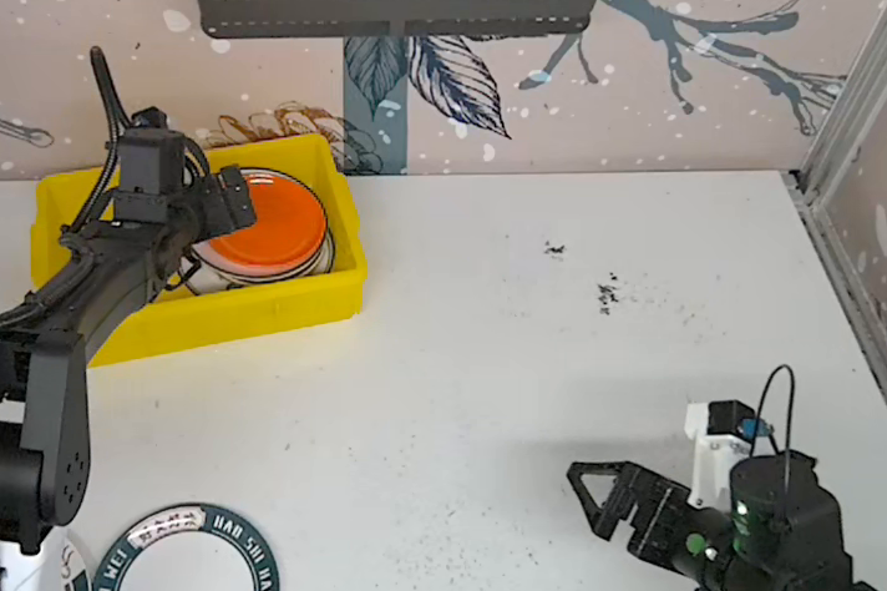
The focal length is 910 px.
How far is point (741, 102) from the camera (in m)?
1.21
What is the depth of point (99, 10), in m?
1.10
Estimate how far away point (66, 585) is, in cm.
87.5
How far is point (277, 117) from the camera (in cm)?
123.4
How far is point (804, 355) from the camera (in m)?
1.08
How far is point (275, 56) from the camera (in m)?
1.15
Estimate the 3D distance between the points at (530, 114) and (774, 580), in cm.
75.0
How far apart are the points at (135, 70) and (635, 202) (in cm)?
69.3
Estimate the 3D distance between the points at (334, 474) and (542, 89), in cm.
57.7
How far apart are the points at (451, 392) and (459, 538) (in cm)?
17.8
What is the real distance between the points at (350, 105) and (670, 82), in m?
0.42
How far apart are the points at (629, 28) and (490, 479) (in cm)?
57.7
